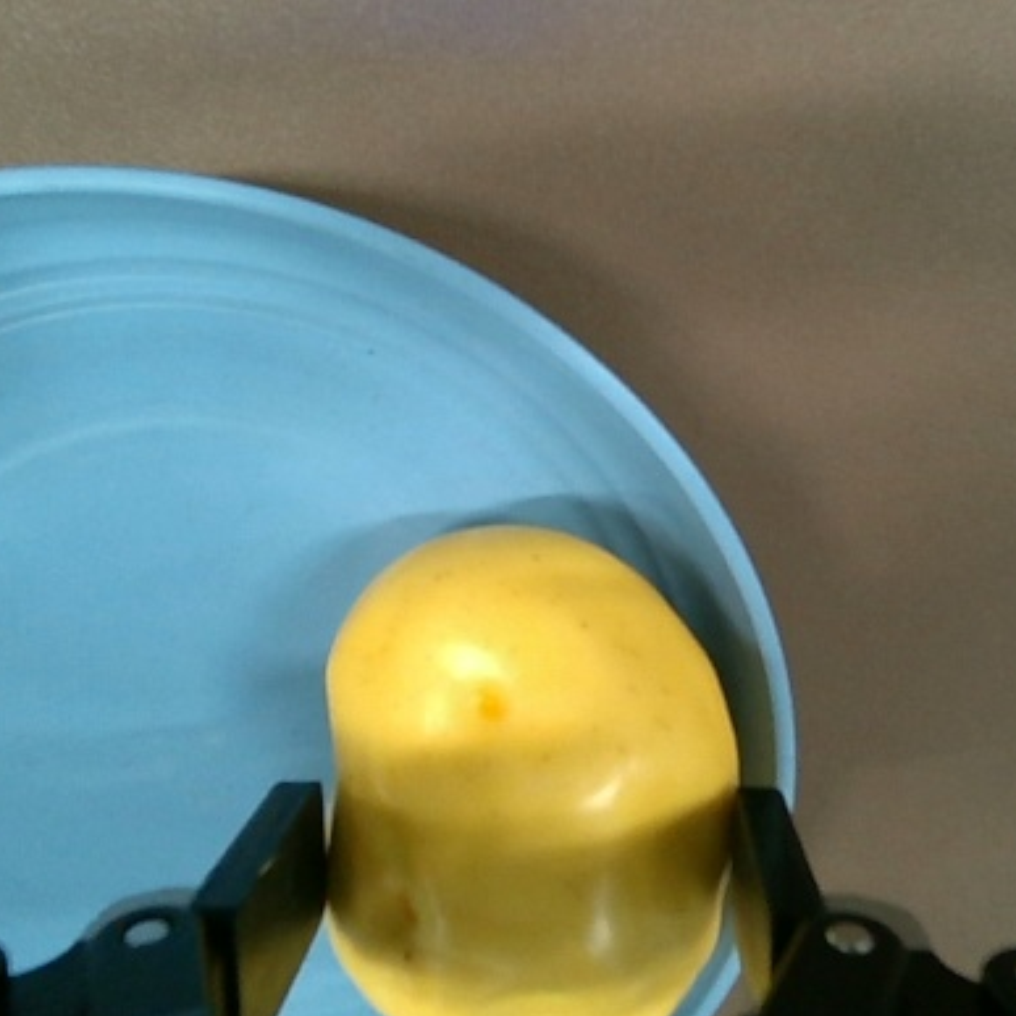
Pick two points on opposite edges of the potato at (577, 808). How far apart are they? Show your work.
Actual span: about 5.9 cm
Edges: (334, 808), (739, 808)
Apparent span = 739 - 334 = 405 px
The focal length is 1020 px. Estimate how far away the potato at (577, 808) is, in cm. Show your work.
Depth = focal length * actual span / apparent span = 1020 * 5.9 / 405 = 14.9 cm
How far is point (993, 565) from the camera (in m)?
0.18
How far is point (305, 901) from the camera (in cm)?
14.5
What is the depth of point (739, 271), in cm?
16.4
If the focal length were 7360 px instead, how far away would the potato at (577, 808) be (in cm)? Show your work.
Depth = focal length * actual span / apparent span = 7360 * 5.9 / 405 = 107.2 cm
